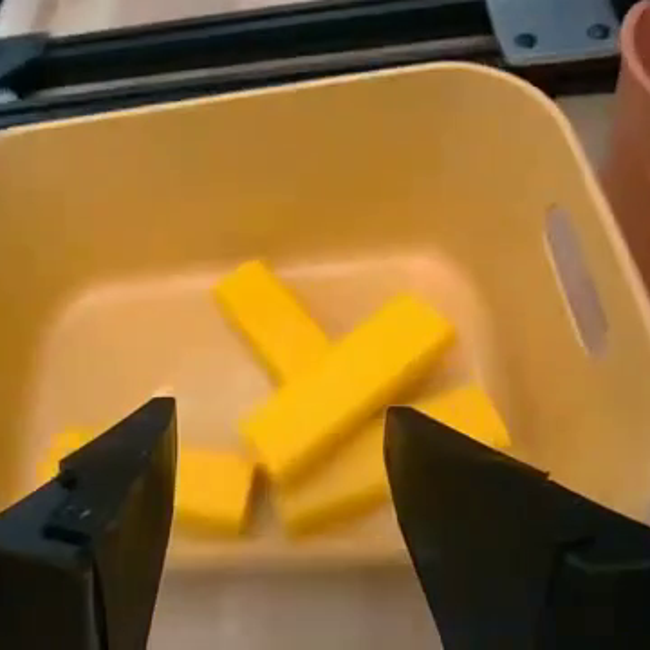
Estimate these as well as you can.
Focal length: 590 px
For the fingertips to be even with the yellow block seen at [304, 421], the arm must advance 2.8 in.
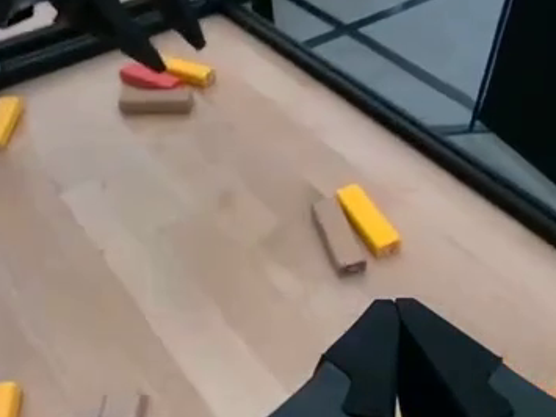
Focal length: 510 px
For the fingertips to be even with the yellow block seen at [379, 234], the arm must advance 11.7 in.
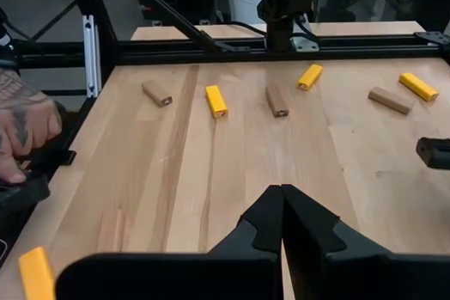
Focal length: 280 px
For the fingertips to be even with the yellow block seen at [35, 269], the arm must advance 5.2 in.
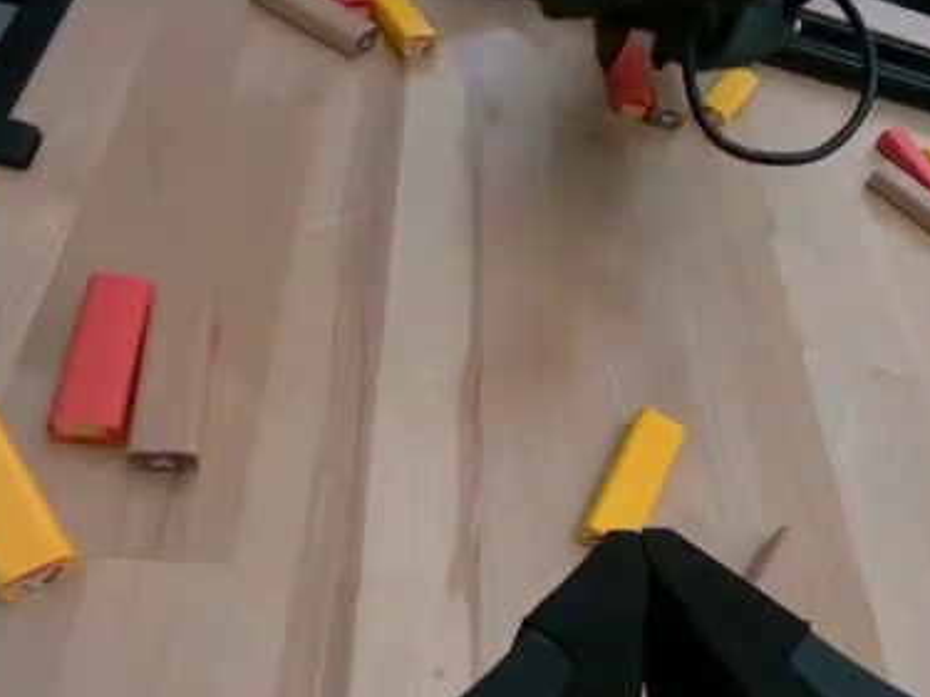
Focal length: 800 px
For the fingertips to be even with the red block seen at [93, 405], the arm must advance 7.2 in.
